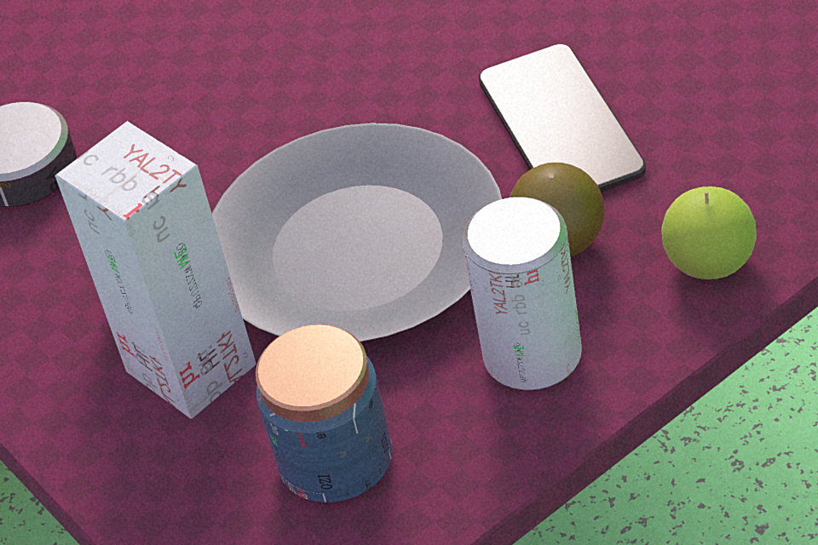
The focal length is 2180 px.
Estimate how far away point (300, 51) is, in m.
1.70
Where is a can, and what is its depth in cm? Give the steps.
Pixel: (523, 292)
Edge pixels: (473, 302), (574, 285)
Apparent span = sqrt((574 - 473)**2 + (302 - 285)**2) = 102 px
True span ~ 6.5 cm
Distance from the camera = focal length * true span / apparent span = 2180 * 6.5 / 102 = 138.9 cm
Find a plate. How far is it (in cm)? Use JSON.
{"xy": [353, 229], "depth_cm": 155.5}
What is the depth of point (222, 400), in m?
1.47
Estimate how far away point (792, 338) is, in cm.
242.6
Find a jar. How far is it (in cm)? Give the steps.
Pixel: (323, 413)
Edge pixels: (298, 327), (349, 497)
Apparent span = sqrt((349 - 298)**2 + (497 - 327)**2) = 177 px
True span ~ 11.4 cm
Distance from the camera = focal length * true span / apparent span = 2180 * 11.4 / 177 = 140.4 cm
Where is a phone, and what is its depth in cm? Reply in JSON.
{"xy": [561, 116], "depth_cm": 159.8}
